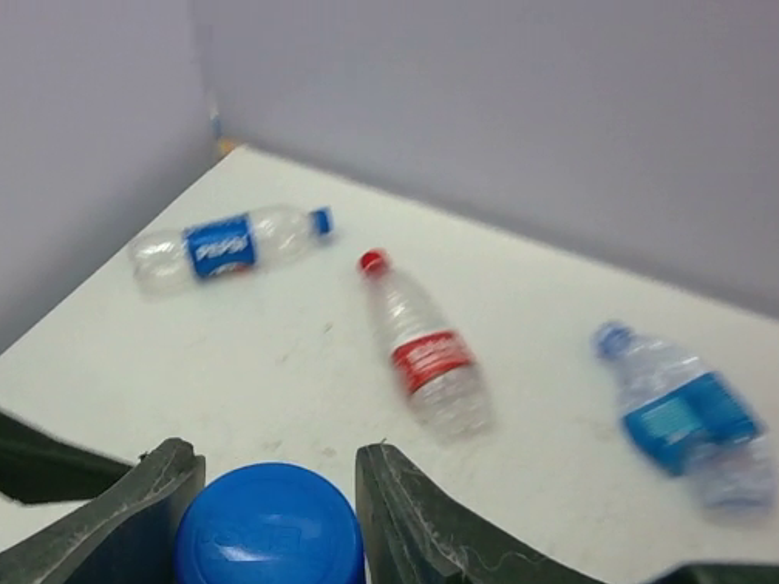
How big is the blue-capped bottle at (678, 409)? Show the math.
Physical span ≈ 19.5 cm
Edge pixels: (595, 338), (775, 494)
Span in the image = √((775 - 595)² + (494 - 338)²) = 238 px
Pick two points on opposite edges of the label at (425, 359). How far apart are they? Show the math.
Physical span ≈ 6.7 cm
Edge pixels: (399, 373), (462, 341)
Span in the image = √((462 - 399)² + (373 - 341)²) = 71 px
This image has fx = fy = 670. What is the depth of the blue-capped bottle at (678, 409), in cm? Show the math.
Distance from the camera = focal length × physical span / span in the image = 670 × 19.5 / 238 = 54.9 cm
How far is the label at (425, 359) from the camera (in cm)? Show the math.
Distance from the camera = focal length × physical span / span in the image = 670 × 6.7 / 71 = 63.2 cm
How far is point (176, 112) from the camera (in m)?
0.89
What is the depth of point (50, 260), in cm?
81.7
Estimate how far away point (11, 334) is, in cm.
81.1
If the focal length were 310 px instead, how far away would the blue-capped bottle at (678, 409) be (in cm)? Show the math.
Distance from the camera = focal length × physical span / span in the image = 310 × 19.5 / 238 = 25.4 cm
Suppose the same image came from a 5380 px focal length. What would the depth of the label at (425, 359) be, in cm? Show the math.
Distance from the camera = focal length × physical span / span in the image = 5380 × 6.7 / 71 = 507.7 cm
